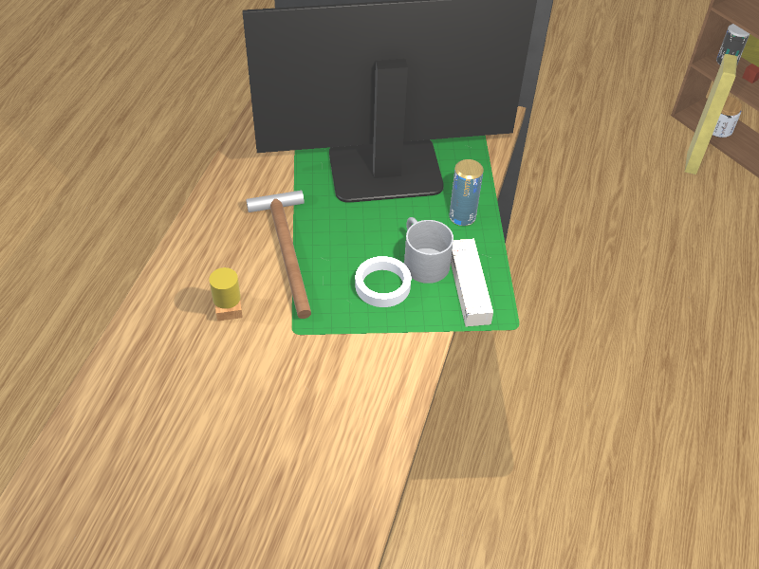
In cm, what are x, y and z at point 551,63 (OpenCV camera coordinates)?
(59.8, -77.0, 318.5)

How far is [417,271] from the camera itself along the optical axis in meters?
1.68

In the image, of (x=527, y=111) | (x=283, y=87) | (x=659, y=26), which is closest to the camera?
(x=283, y=87)

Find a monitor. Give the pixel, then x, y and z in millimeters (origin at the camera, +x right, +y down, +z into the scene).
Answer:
(385,84), at (11, -365, 1678)

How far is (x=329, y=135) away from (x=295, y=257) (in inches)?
10.31

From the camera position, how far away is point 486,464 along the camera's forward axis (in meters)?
2.19

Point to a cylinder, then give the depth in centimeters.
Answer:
[225, 287], 157.9 centimeters

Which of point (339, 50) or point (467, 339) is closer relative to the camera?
point (339, 50)

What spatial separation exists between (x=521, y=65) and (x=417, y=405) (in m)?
0.67

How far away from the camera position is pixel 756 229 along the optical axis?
2701 millimetres

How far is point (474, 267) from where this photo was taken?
1.68 m

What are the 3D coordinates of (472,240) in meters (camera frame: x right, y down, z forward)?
(0.173, -0.083, 1.719)

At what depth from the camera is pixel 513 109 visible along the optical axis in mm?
1804

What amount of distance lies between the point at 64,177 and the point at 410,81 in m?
1.45

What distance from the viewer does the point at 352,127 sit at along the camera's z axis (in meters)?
1.78

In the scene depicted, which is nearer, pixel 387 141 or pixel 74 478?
pixel 74 478

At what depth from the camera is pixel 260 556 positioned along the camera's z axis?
135.6 centimetres

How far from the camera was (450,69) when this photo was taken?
170.6cm

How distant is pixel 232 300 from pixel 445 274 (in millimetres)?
394
